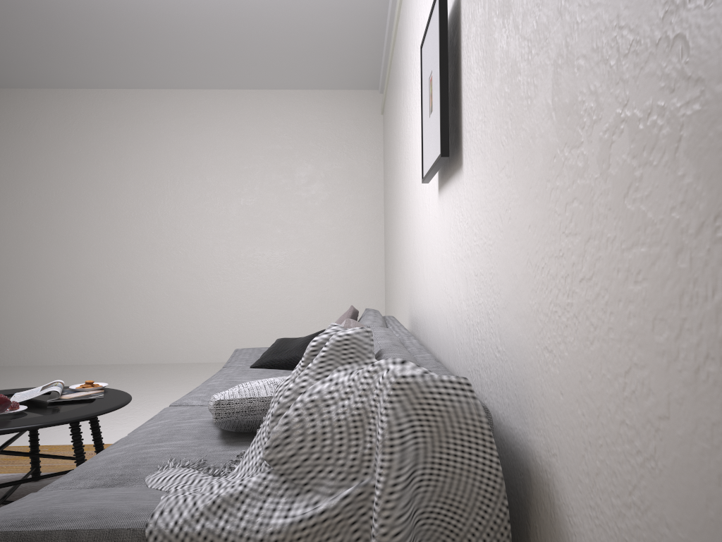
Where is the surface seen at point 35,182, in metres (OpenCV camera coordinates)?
(-4.07, -1.04, 7.26)

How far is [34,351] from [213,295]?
214cm

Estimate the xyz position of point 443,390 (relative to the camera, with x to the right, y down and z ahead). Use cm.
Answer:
(11, 23, 121)

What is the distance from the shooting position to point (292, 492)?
1.24 metres

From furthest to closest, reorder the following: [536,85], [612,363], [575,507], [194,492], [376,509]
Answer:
[194,492]
[536,85]
[376,509]
[575,507]
[612,363]

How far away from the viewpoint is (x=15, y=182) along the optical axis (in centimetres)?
724

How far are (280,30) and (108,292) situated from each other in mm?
3697

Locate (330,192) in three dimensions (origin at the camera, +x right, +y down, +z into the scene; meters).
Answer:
(-0.66, -0.94, 7.42)

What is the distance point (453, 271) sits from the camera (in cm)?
224

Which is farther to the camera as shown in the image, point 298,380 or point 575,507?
point 298,380

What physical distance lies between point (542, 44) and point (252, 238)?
6.49m

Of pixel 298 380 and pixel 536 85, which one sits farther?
pixel 298 380

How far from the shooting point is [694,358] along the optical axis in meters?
0.65

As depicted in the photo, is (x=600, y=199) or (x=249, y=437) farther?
(x=249, y=437)

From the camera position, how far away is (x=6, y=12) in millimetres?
5208

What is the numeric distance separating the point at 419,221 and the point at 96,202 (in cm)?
529

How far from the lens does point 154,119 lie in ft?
24.0

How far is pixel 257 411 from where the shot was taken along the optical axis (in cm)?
191

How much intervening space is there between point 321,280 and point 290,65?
2.43 metres

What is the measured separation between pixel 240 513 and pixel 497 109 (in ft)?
3.51

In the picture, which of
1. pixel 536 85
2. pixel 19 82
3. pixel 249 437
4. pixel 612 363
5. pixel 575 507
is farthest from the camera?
pixel 19 82

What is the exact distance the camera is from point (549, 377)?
3.72ft

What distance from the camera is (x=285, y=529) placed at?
1139 mm
